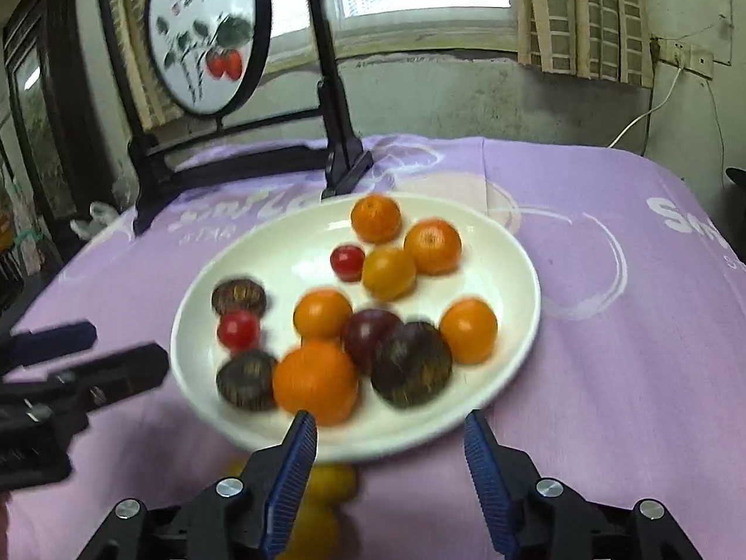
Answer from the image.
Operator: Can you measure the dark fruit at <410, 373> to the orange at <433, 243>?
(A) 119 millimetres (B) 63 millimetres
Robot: (A)
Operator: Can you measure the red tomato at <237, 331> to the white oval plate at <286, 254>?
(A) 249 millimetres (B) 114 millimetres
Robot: (B)
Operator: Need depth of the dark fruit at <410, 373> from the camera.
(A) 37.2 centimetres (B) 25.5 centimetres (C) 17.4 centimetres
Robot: (C)
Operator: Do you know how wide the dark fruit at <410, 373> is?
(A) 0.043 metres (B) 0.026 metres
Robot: (A)
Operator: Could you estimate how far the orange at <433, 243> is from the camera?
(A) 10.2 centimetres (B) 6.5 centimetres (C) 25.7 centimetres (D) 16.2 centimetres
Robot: (C)
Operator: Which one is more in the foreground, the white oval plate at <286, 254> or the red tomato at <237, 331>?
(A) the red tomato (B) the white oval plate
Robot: (A)
